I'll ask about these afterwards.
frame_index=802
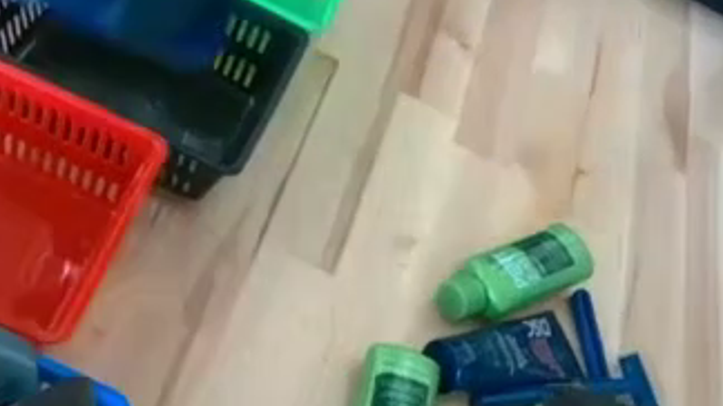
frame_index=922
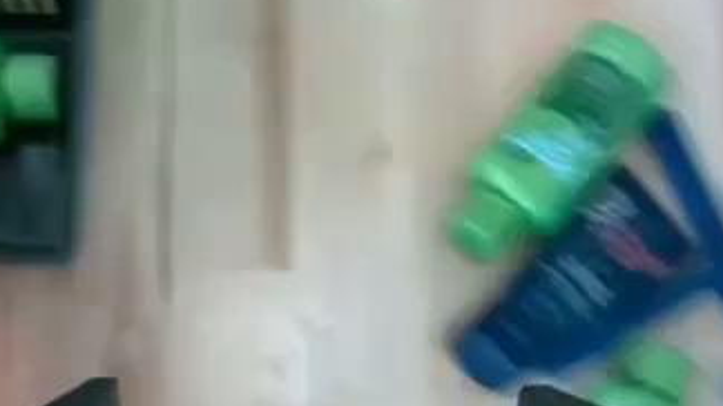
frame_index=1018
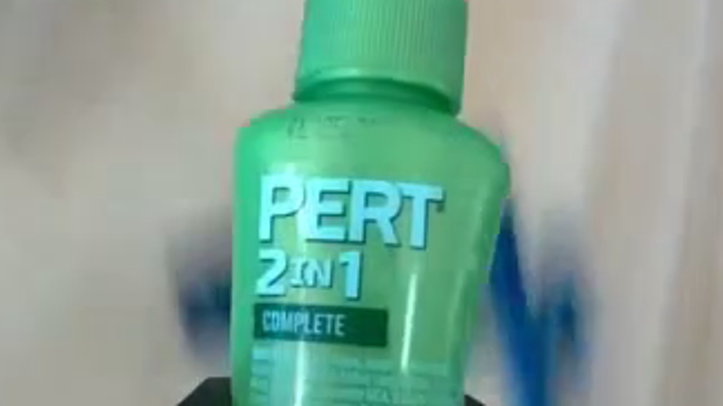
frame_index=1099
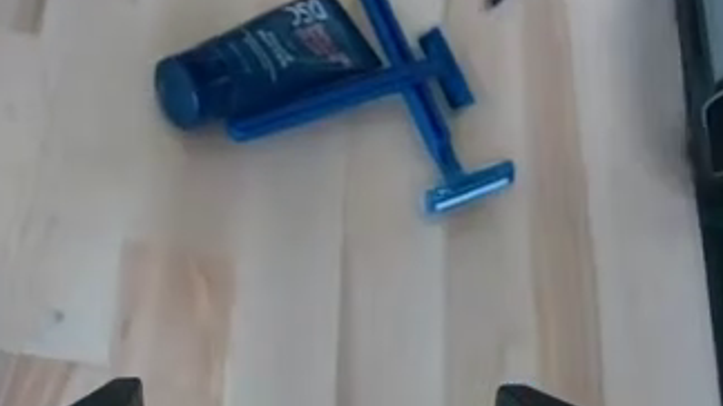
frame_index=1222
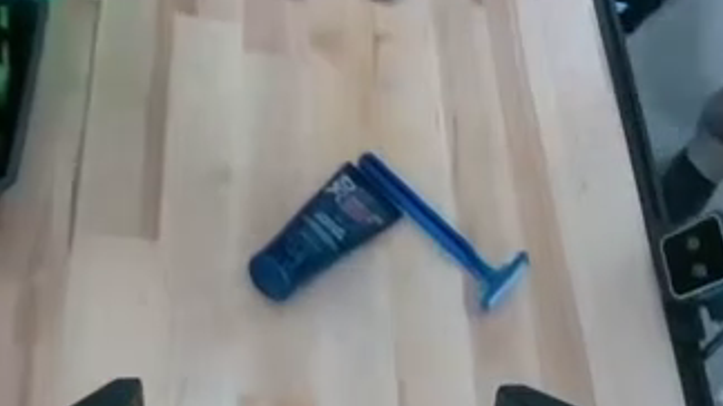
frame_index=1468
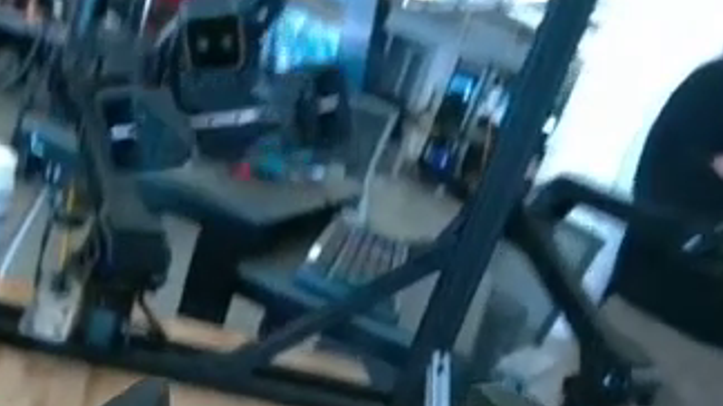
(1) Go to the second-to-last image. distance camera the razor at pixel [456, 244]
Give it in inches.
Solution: ~16.9 inches.
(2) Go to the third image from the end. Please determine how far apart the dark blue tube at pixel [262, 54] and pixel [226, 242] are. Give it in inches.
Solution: ~3.0 inches.
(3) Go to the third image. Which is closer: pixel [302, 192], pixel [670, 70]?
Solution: Pixel [302, 192].
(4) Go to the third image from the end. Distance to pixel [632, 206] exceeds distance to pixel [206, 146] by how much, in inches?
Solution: ~3.0 inches.
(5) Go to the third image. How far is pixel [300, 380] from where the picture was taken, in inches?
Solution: ~3.1 inches.
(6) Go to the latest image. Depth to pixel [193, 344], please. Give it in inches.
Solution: ~30.9 inches.
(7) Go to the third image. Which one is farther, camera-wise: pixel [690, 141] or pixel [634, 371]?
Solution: Pixel [690, 141].
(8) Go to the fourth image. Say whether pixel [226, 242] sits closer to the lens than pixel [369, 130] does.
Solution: Yes.
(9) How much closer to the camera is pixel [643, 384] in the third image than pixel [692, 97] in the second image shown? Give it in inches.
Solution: 1.9 inches.
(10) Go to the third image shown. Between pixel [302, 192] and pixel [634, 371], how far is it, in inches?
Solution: ~8.3 inches.
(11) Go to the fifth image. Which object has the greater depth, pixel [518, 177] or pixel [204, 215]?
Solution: Pixel [518, 177].
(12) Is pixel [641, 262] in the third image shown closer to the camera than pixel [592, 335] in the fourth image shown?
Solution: Yes.
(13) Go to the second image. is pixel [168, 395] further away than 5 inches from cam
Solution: Yes.
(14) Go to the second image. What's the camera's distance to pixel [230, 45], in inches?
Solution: ~10.6 inches.
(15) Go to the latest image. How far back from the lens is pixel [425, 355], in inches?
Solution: ~32.3 inches.
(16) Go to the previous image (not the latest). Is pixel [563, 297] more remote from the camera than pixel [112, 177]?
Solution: Yes.
